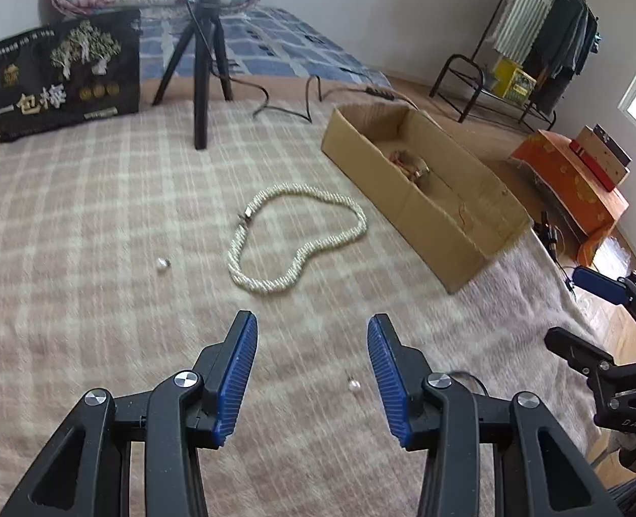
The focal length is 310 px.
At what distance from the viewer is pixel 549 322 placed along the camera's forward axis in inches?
12.05

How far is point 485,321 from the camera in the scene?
0.293 meters

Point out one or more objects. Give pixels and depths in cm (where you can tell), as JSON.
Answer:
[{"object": "checked blanket", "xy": [56, 276], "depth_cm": 18.8}, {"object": "thick pearl necklace", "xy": [297, 239]}, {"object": "cardboard box", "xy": [416, 206], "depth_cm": 29.4}, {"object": "loose pearl", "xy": [163, 265], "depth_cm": 22.8}]

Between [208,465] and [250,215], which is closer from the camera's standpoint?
[208,465]

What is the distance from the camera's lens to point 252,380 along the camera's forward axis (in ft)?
0.655

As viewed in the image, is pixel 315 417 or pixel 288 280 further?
pixel 288 280

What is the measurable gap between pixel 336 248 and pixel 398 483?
0.212 meters

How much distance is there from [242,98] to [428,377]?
18.16 inches

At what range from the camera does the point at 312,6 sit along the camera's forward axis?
1.231 metres

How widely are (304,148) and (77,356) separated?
34.1 centimetres

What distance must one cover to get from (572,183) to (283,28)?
1.532 metres

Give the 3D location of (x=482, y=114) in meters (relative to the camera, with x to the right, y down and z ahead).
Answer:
(1.259, -1.070, 1.935)

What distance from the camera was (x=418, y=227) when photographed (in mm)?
304

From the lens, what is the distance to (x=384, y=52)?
5.321 ft

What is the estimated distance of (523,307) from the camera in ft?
1.057

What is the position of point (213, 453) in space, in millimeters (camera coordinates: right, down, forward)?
(-65, 125, 162)

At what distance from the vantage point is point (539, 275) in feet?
1.230

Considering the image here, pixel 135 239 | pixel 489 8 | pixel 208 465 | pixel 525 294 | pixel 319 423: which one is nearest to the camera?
pixel 208 465
